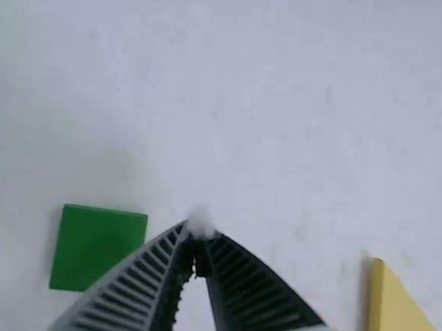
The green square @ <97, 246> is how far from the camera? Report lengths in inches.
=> 5.7 in
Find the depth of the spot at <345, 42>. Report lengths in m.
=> 0.197 m
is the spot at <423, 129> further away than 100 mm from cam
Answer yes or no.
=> Yes
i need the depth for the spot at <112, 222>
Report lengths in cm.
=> 14.7 cm
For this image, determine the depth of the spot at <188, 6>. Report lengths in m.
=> 0.181 m
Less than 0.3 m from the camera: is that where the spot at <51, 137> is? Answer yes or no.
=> Yes
